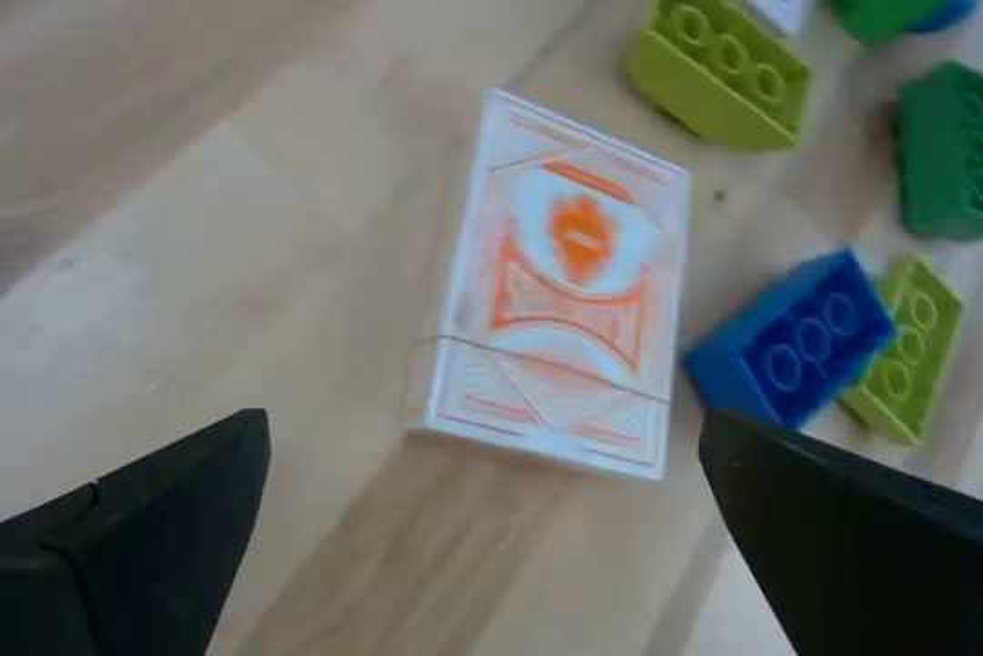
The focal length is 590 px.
Question: Is the card deck near (556, 290) on the gripper's right or left side?
Answer: The card deck near (556, 290)? right.

Question: how far is the card deck near (556, 290) in front of gripper along the direction its pointing
Answer: Estimated 0.048 m.

Question: How far do you have to raise or lower the gripper, in its own frame, to point straight at the card deck near (556, 290)?
Answer: I'd say 0.015 m up.

